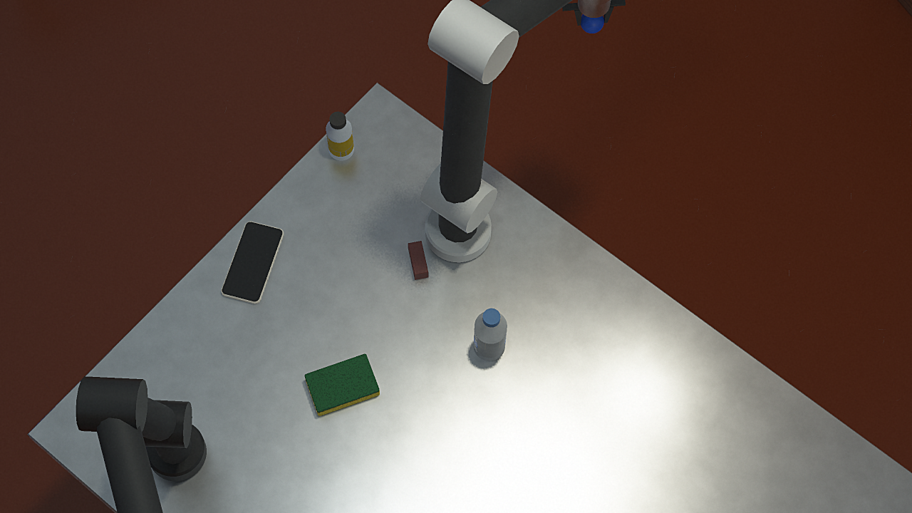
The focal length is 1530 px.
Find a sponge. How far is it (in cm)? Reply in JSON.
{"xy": [342, 385], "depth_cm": 266.4}
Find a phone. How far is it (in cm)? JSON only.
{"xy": [252, 262], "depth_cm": 277.9}
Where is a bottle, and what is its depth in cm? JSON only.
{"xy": [340, 137], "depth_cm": 280.1}
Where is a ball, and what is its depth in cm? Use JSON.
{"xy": [592, 23], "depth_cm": 272.7}
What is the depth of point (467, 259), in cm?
278.2
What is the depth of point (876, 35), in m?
3.808
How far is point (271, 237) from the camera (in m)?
2.800
